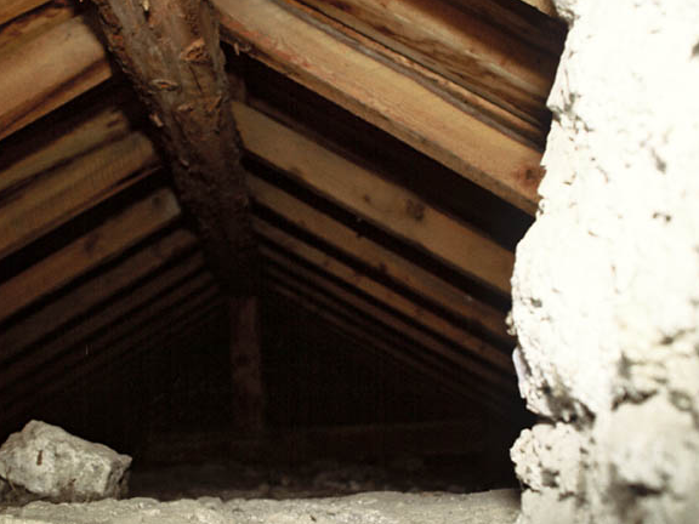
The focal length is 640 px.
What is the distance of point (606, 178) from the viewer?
0.93 meters

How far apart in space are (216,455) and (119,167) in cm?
302

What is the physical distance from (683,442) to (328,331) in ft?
14.9

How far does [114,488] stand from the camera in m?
1.84

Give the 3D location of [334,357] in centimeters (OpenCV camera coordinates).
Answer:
(-13, 86, 577)

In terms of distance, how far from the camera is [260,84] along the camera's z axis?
2.11 metres

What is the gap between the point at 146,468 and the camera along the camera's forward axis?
181 inches

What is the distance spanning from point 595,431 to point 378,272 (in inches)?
76.9

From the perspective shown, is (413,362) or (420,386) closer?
(413,362)

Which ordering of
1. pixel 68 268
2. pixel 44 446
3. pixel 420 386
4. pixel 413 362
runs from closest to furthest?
pixel 44 446
pixel 68 268
pixel 413 362
pixel 420 386

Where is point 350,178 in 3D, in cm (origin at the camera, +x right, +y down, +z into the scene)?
(0, -28, 217)

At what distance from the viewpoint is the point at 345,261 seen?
2.95 m

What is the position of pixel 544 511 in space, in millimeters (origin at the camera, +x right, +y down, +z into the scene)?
(291, 373, 942)

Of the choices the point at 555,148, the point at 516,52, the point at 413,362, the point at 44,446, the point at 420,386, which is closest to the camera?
the point at 555,148

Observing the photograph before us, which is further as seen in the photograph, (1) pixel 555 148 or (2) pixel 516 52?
(2) pixel 516 52

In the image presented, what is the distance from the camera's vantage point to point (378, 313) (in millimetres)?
3251

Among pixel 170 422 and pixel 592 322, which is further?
pixel 170 422

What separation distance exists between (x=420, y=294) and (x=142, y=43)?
1446mm

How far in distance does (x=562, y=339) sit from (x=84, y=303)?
2.49m

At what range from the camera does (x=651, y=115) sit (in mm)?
832

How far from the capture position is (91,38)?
5.38ft

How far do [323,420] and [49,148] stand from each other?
13.8 ft

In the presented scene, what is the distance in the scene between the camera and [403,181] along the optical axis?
215cm
